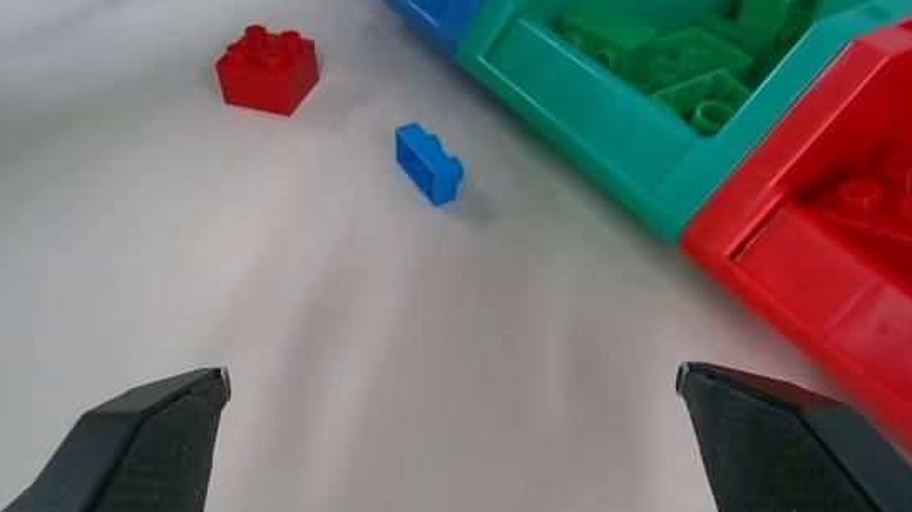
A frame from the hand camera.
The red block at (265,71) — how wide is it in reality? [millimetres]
41 millimetres
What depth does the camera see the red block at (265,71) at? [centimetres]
26.2 centimetres
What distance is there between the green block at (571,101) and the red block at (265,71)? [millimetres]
123 millimetres
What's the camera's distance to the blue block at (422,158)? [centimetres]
23.2 centimetres
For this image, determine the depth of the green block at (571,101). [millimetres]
220 millimetres
